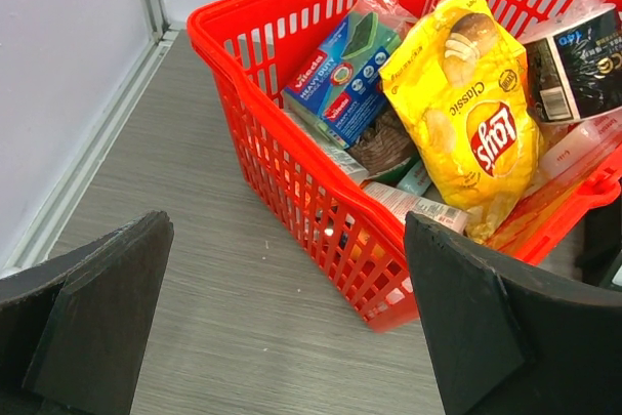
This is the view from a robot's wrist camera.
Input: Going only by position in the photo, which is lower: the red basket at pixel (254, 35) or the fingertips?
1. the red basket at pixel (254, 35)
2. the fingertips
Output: 2. the fingertips
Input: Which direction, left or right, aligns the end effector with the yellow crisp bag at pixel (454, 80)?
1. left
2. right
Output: 2. right
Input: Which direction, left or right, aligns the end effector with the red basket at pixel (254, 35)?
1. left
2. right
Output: 1. left
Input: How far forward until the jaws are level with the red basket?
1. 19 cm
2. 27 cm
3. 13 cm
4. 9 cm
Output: 2. 27 cm
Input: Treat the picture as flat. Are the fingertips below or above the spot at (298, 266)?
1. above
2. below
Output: 1. above
